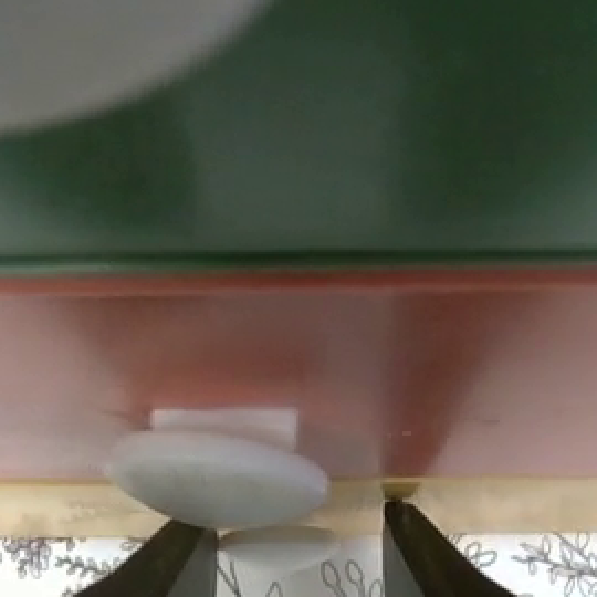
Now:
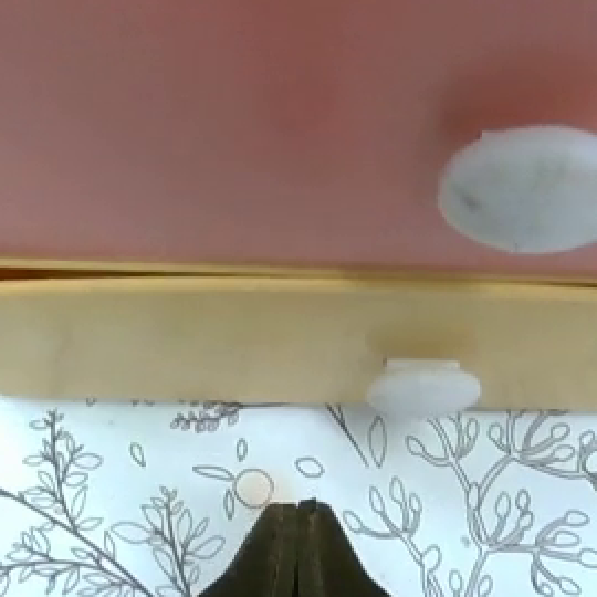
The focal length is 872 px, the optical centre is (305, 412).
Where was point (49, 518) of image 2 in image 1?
out of view
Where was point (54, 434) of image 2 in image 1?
out of view
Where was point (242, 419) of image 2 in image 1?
hidden
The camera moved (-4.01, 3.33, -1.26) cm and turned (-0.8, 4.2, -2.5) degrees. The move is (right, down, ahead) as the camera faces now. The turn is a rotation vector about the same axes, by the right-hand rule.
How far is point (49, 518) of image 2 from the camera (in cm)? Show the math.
In image 1: out of view, so can't triangulate
Depth by eye ≈ 19.6 cm
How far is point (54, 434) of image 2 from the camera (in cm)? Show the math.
In image 1: out of view, so can't triangulate
Depth by eye ≈ 20.1 cm
